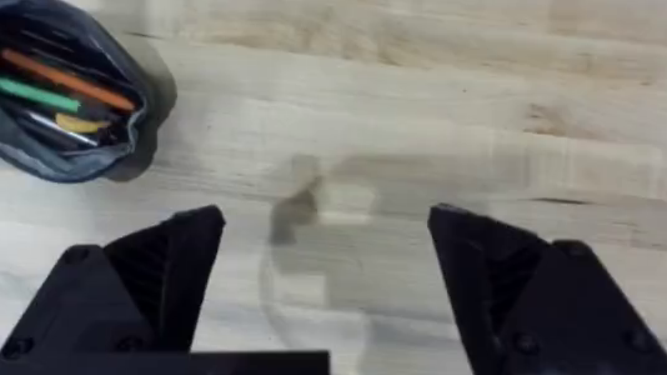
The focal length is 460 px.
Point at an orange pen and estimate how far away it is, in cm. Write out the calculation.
Position in the image: (110, 98)
Edges: (2, 53), (134, 108)
Size in pixels = √((134 − 2)² + (108 − 53)²) = 143 px
Real size ≈ 11.7 cm
Depth = focal length × real size / size in pixels = 460 × 11.7 / 143 = 37.6 cm
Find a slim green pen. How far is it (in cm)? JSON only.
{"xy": [1, 84], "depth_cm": 37.3}
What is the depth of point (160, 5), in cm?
41.5
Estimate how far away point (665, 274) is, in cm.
41.1
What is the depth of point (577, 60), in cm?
41.3
